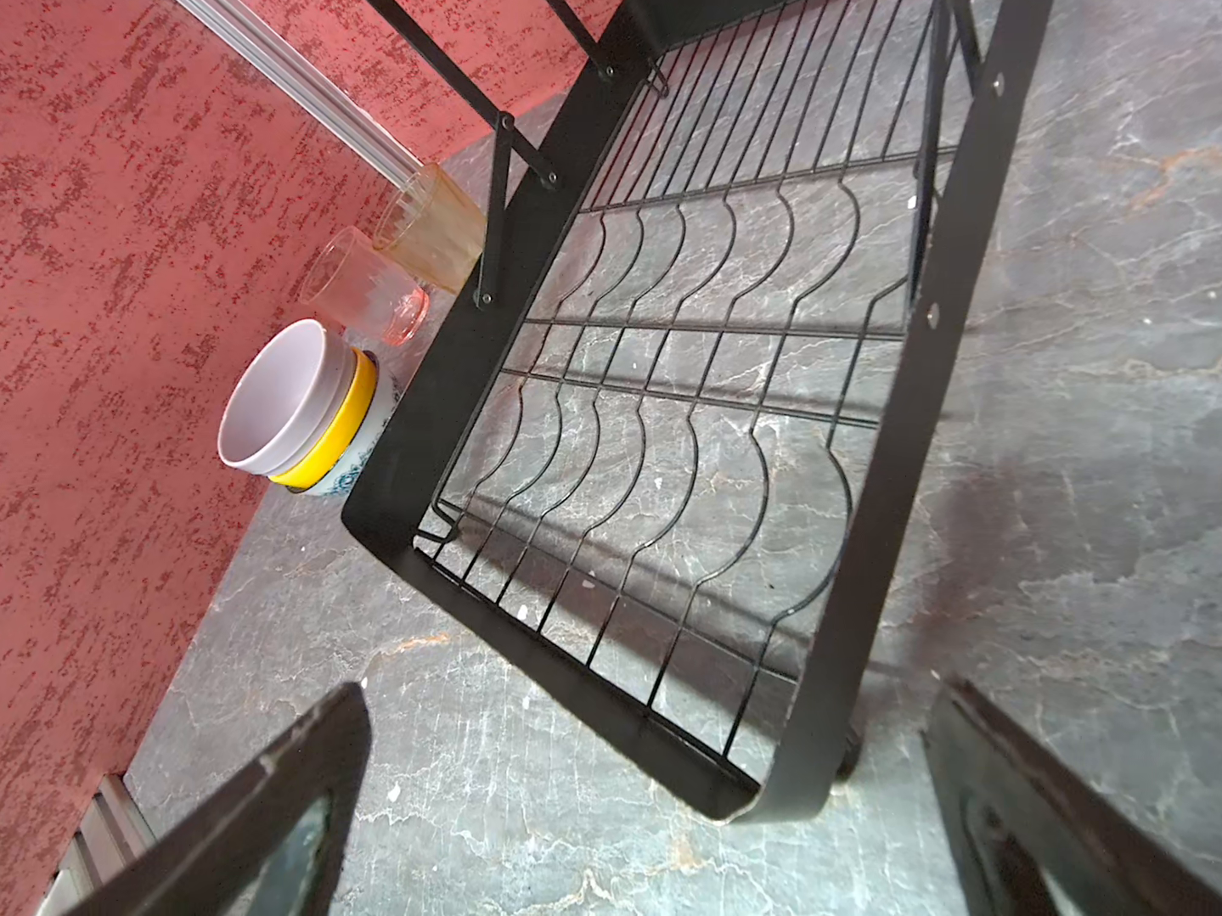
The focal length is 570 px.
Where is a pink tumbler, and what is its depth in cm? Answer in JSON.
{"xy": [364, 286], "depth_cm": 52.4}
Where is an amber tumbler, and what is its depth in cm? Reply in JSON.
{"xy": [435, 229], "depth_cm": 44.6}
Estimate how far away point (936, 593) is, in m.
0.20
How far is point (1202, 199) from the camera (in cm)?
20.3
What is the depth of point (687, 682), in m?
0.24
